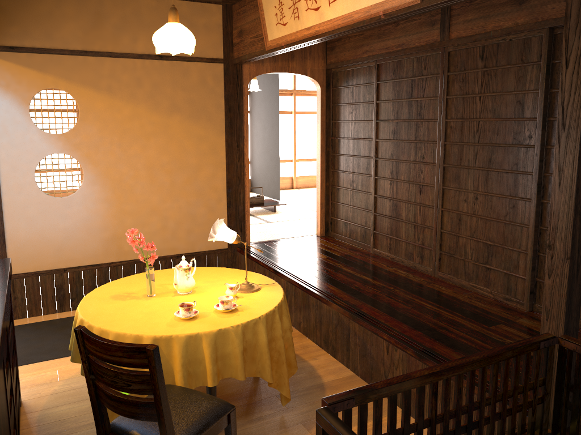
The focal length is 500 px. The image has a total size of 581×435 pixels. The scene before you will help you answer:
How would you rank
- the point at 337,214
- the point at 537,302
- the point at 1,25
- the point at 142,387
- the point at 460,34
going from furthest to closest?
the point at 337,214 > the point at 1,25 > the point at 460,34 > the point at 537,302 > the point at 142,387

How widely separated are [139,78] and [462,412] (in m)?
4.22

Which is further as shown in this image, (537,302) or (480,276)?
(480,276)

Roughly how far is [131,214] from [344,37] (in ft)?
9.69

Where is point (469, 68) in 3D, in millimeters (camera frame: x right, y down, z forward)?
(1431, -1079, 4021)

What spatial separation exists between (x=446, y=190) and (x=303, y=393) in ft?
6.90

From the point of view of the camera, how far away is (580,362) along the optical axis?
2.01 meters

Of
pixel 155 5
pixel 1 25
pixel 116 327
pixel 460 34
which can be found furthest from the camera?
pixel 155 5

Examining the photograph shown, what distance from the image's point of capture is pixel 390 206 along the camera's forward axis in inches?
199

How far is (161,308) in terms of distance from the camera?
3076 millimetres

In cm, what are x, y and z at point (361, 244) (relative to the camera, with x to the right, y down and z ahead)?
(79, 47, 558)

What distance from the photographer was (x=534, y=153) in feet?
11.7

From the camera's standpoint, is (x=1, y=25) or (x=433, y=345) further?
(x=1, y=25)

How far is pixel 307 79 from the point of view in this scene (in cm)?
1529

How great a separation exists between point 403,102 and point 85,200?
319 centimetres

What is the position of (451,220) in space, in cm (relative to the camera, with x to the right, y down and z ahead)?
(139, 15, 432)

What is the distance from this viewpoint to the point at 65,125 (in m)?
14.5

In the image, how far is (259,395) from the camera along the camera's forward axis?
338 centimetres

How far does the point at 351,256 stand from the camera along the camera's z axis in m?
5.24

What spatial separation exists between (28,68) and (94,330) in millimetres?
2836

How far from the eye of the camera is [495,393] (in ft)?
6.44

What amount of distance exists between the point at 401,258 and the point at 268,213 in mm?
3241
